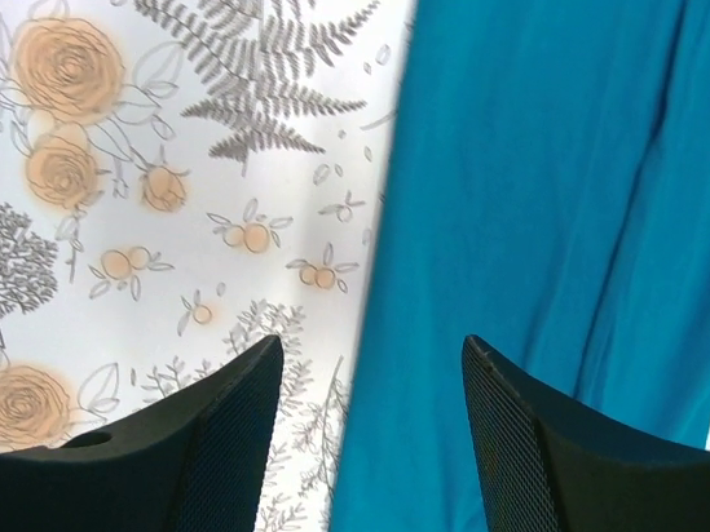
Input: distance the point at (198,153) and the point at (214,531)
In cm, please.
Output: Somewhere around 16.9 centimetres.
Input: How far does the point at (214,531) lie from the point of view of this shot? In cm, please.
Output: That's 8.7 centimetres.
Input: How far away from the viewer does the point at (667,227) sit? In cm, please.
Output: Roughly 26.1 centimetres.
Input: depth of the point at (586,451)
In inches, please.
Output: Its depth is about 2.6 inches.
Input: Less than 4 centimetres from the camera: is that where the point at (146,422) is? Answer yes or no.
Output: no
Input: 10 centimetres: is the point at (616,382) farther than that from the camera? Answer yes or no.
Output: yes
